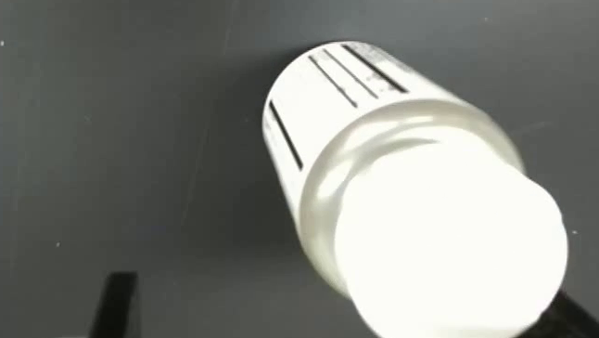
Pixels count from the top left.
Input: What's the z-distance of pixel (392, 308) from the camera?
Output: 13.1 centimeters.
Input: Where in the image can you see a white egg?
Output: I can't answer that: there isn't a white egg in the photo.
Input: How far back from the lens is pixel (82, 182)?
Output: 22.3 centimeters.
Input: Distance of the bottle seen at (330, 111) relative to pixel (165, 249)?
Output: 10.2 centimeters.
